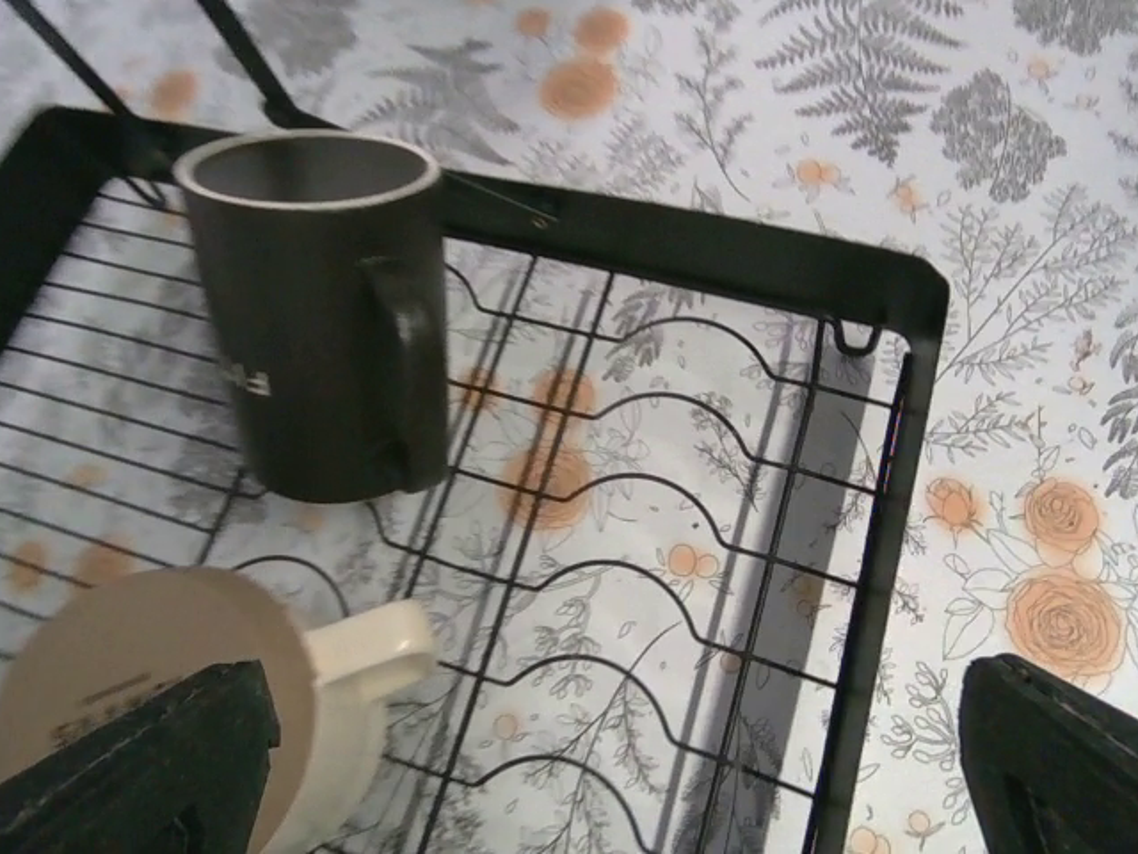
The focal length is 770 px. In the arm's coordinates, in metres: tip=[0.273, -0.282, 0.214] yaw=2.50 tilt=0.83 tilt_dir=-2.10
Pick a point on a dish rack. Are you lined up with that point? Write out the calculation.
Dish rack: pixel (850, 292)
Going straight down, the gripper lands at: (684, 728)
Offset right in the picture ≈ 0.071 m
Offset up in the picture ≈ 0.153 m
Picture right, in the arm's axes = (cos(yaw), sin(yaw)) = (cos(2.50), sin(2.50)) = (-0.801, 0.598)
Picture up, in the arm's axes = (-sin(yaw), cos(yaw)) = (-0.598, -0.801)
Move = offset right × picture right + offset up × picture up = 0.071 × (-0.801, 0.598) + 0.153 × (-0.598, -0.801) = (-0.148, -0.080) m
Goal = tip + move = (0.273, -0.282) + (-0.148, -0.080) = (0.125, -0.362) m
Distance to move = √((-0.148)² + (-0.080)²) = 0.168 m
Lined up (within 0.02 m)? 0.168 ≥ 0.02, so no
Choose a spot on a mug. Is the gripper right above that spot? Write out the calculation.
Mug: pixel (338, 306)
Going straight down, the gripper lands at: (684, 728)
Offset right in the picture ≈ -0.097 m
Offset up in the picture ≈ 0.121 m
Picture right, in the arm's axes = (cos(yaw), sin(yaw)) = (cos(2.50), sin(2.50)) = (-0.801, 0.598)
Picture up, in the arm's axes = (-sin(yaw), cos(yaw)) = (-0.598, -0.801)
Move = offset right × picture right + offset up × picture up = -0.097 × (-0.801, 0.598) + 0.121 × (-0.598, -0.801) = (0.005, -0.155) m
Goal = tip + move = (0.273, -0.282) + (0.005, -0.155) = (0.278, -0.437) m
Distance to move = √(0.005² + (-0.155)²) = 0.155 m
Lined up (within 0.02 m)? 0.155 ≥ 0.02, so no
